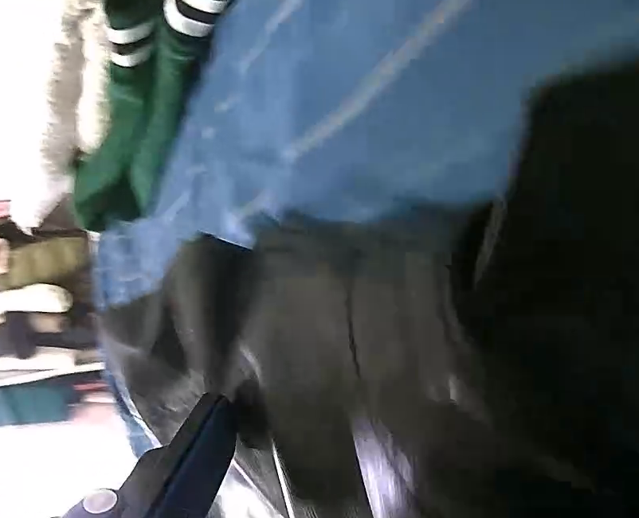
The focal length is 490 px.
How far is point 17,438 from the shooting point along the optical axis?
1581mm

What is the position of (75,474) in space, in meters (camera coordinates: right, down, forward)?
(-1.041, 0.869, 1.714)

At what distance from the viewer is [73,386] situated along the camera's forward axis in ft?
5.58

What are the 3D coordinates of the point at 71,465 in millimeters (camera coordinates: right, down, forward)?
(-1049, 824, 1709)

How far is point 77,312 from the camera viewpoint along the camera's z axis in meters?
1.78

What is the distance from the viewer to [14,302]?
64.90 inches

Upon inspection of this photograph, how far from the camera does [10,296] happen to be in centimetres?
164.6

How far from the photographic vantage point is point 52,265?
1.74 metres

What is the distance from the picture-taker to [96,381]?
1758mm

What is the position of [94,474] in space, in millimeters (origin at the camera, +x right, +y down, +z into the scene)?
(-966, 876, 1753)

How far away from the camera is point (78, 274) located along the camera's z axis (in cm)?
184.1

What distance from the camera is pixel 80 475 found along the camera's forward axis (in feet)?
5.67
